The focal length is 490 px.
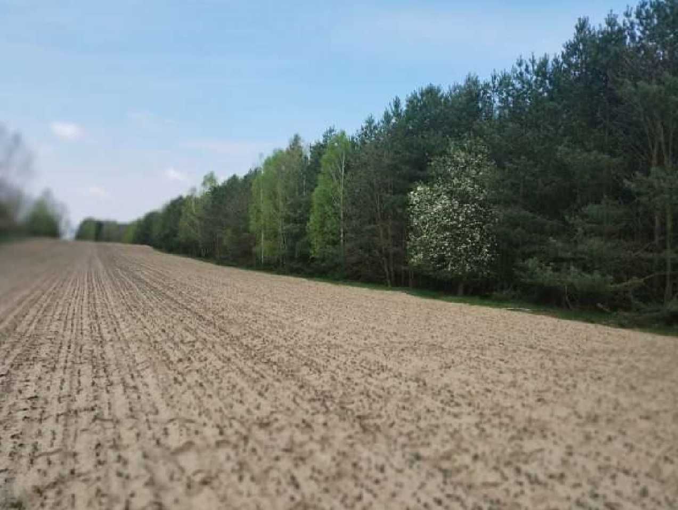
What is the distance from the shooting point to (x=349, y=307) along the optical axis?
20.0 meters

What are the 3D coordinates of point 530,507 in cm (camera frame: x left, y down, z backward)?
(-186, 245, -473)

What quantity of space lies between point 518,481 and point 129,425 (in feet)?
16.9

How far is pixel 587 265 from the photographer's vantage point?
61.9ft

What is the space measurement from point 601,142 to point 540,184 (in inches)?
114

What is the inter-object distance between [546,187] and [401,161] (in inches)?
493

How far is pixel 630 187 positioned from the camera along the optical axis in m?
16.7

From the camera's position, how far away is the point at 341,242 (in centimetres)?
3816

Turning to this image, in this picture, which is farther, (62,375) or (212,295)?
(212,295)

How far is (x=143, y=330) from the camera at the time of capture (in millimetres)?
13906

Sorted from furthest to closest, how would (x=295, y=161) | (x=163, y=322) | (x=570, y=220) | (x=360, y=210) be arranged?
(x=295, y=161)
(x=360, y=210)
(x=570, y=220)
(x=163, y=322)

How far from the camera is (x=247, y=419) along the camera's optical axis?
6.95m

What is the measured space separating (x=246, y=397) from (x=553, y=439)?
180 inches

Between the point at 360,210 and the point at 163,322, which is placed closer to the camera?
the point at 163,322

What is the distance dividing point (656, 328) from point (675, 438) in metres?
11.2

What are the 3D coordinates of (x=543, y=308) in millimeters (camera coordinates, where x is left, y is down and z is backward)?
(-8767, 2283, -20859)

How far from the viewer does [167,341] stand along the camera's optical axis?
1233 centimetres

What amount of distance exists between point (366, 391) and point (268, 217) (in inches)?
1736

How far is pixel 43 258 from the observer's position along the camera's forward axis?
5906mm

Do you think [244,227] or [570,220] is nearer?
[570,220]

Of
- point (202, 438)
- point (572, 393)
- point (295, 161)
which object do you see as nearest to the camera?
point (202, 438)

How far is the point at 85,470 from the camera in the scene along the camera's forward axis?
565cm

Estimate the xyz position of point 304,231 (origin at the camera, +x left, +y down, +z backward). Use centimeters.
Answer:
(328, -227, -4612)
